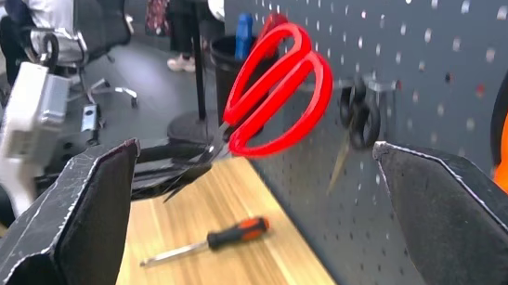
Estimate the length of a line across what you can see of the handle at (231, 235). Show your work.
True size ≈ 8.6 cm
Edge pixels: (208, 243), (268, 223)
Apparent size = sqrt((268 - 208)^2 + (243 - 223)^2) = 63 px
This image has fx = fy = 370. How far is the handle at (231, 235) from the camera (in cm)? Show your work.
Distance = focal length * true size / apparent size = 370 * 8.6 / 63 = 50.5 cm
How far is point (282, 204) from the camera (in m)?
0.563
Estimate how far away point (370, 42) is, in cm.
30.9
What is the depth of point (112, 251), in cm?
8.0
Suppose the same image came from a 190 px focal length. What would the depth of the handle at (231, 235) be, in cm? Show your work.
Distance = focal length * true size / apparent size = 190 * 8.6 / 63 = 25.9 cm
